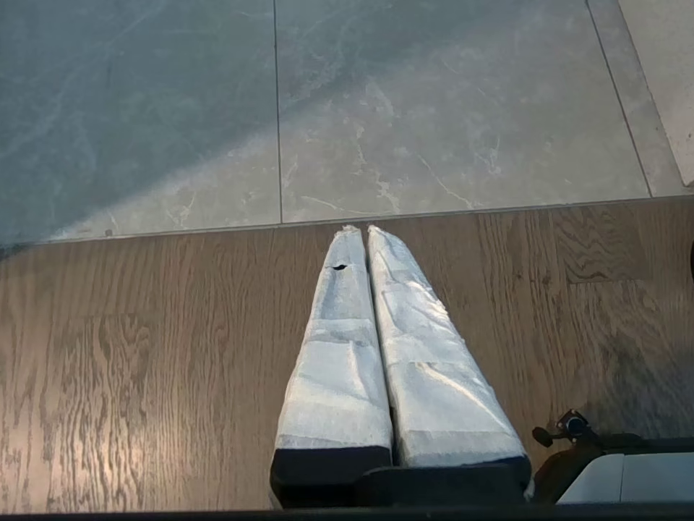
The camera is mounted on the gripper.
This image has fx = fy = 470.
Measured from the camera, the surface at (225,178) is 31.2 inches away.
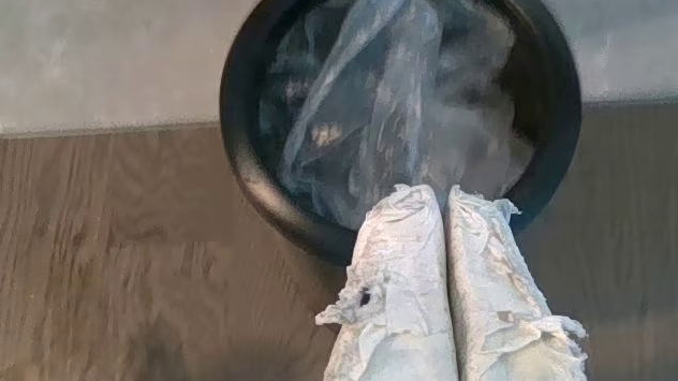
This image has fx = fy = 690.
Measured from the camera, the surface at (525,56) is 17.0 inches away.
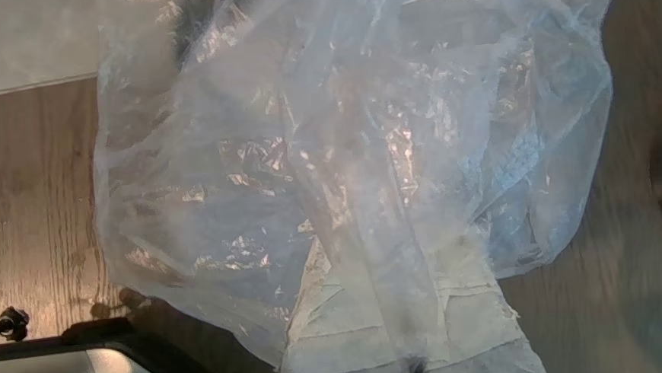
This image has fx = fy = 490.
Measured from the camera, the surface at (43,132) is 28.7 inches away.
